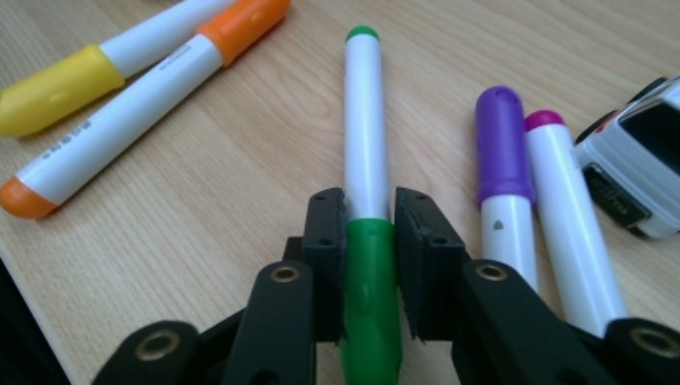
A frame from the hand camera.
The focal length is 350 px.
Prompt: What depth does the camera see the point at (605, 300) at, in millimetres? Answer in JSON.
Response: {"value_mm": 94}

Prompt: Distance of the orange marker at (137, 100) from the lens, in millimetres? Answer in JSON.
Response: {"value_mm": 126}

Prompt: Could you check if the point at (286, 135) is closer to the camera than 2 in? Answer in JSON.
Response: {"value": false}

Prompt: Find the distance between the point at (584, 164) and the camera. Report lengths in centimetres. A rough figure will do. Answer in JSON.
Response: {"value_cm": 12}

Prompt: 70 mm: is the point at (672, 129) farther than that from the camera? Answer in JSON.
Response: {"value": true}

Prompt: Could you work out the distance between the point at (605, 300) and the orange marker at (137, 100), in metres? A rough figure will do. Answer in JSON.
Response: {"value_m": 0.16}

